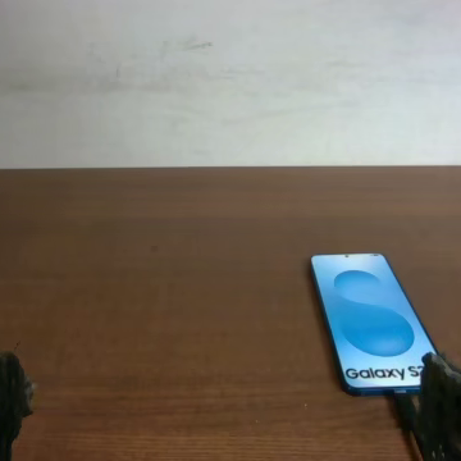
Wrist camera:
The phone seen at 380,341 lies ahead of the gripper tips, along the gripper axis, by 0.178 metres.
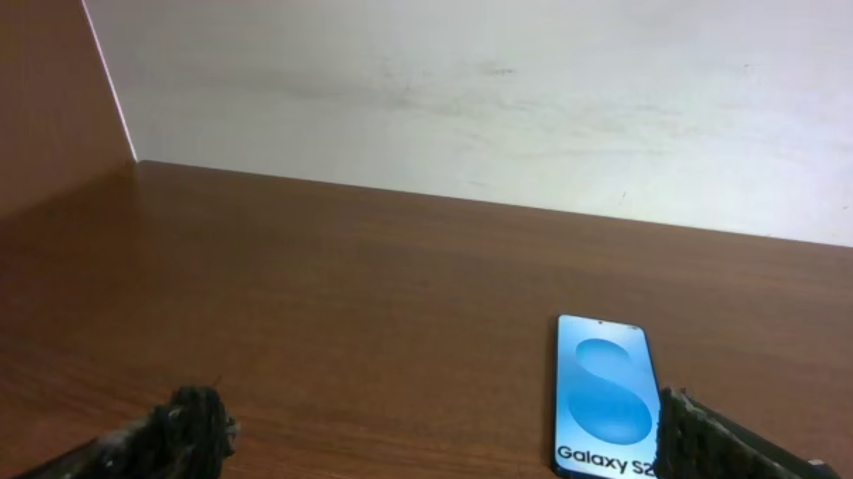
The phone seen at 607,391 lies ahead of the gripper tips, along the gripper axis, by 0.182 metres.
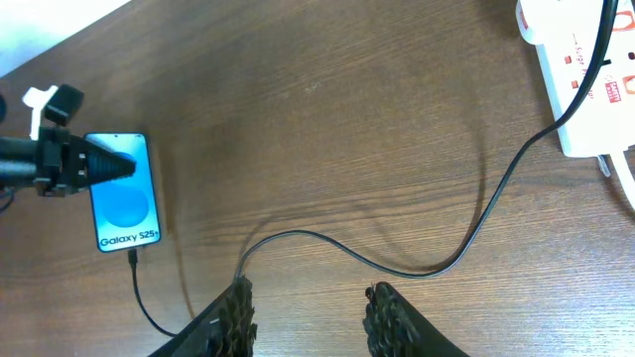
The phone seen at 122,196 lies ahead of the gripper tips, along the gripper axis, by 0.304 metres.
